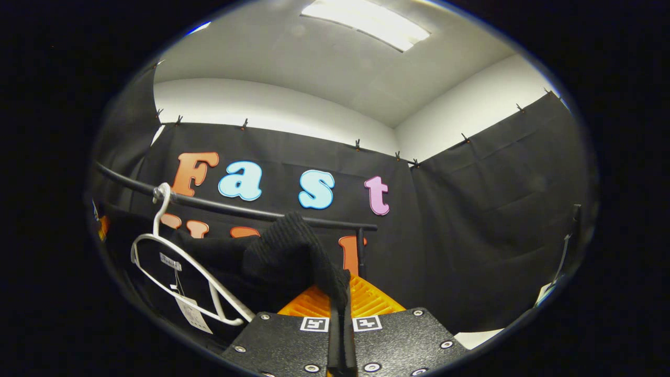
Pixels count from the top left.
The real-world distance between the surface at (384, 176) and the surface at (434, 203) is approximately forty-five centimetres.
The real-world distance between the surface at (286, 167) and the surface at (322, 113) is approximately one hundred twenty-three centimetres.
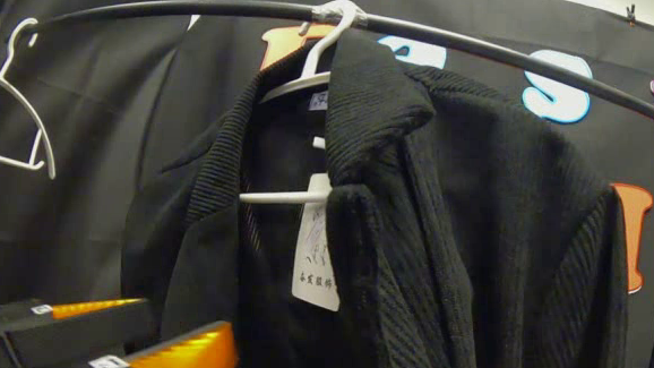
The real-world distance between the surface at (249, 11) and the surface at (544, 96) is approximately eighty-three centimetres.
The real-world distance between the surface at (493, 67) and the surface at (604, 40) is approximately forty-two centimetres.
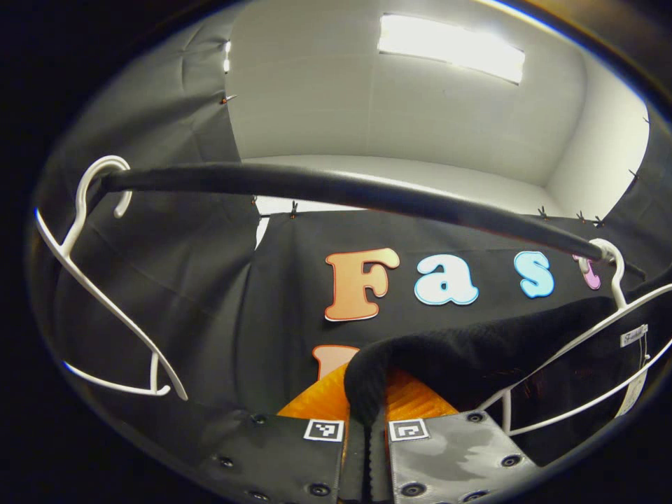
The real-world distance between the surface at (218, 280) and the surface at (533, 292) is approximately one hundred nine centimetres.
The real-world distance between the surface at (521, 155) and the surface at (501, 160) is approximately twenty-six centimetres.
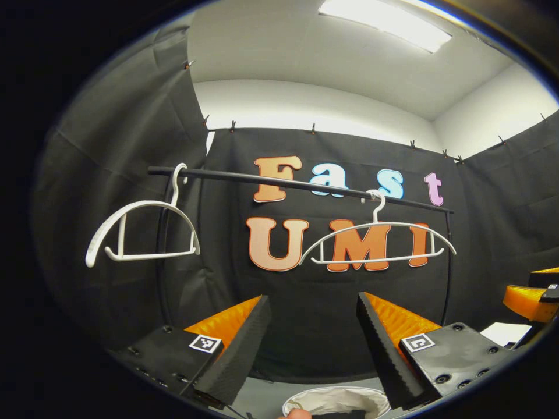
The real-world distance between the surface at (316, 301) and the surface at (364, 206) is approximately sixty-five centimetres.
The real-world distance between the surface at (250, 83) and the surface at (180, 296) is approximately two hundred twenty-seven centimetres.
